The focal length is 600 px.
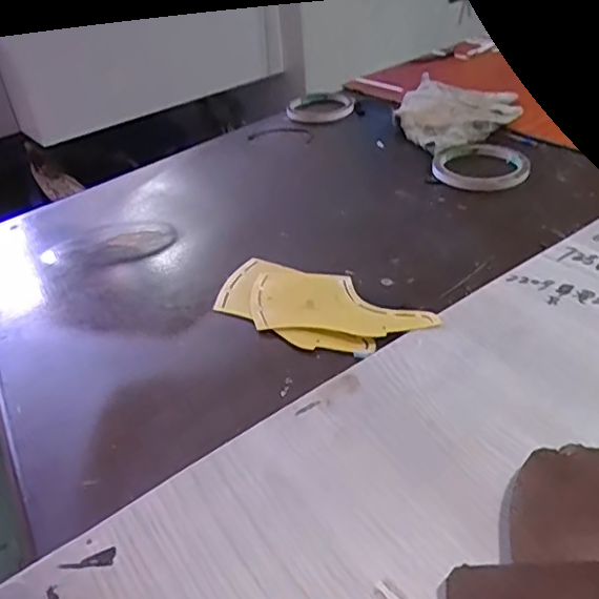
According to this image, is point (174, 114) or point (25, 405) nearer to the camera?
point (25, 405)

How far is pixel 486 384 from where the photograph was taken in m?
0.363

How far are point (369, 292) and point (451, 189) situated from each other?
0.630 ft

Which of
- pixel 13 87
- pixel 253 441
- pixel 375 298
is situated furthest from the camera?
pixel 13 87

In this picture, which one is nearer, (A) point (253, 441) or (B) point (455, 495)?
(B) point (455, 495)

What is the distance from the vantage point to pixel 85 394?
416 millimetres

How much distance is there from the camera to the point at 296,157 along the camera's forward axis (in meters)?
0.710

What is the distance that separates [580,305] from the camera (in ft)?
1.381

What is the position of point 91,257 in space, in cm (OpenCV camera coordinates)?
(-18.8, -3.8, 54.5)

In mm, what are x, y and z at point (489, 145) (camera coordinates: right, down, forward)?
(206, -167, 652)

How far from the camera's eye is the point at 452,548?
28.1cm

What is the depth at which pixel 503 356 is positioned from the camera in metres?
0.378

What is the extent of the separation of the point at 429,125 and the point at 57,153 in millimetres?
1349

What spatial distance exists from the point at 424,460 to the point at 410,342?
96mm

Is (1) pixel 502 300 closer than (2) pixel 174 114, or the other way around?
(1) pixel 502 300

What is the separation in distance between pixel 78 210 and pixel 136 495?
0.395m

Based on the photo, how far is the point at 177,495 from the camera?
1.055 feet

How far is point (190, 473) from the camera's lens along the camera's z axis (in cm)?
33.3

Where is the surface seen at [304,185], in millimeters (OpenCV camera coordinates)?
(6, -139, 731)

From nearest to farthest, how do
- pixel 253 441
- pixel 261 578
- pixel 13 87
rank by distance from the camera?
pixel 261 578 < pixel 253 441 < pixel 13 87

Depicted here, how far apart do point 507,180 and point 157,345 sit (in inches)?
14.74

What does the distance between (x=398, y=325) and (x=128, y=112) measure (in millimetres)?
1351

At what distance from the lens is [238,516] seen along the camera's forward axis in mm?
308
